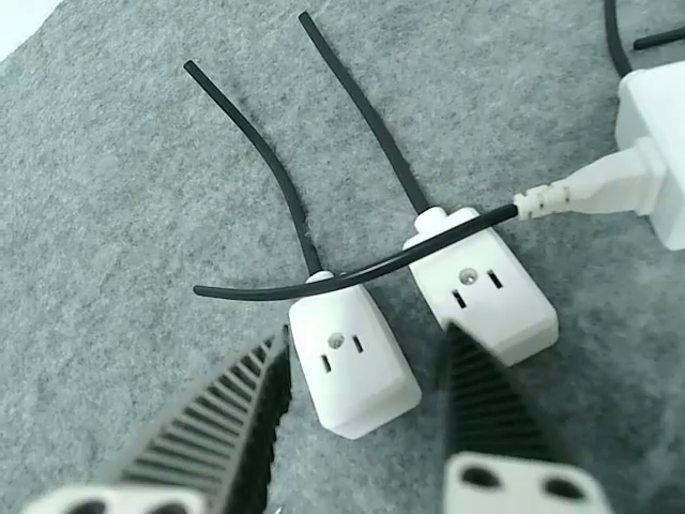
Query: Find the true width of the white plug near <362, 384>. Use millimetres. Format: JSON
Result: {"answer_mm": 31}
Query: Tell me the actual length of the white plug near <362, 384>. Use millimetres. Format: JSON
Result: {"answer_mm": 48}
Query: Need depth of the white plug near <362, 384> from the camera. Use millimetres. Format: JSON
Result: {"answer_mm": 146}
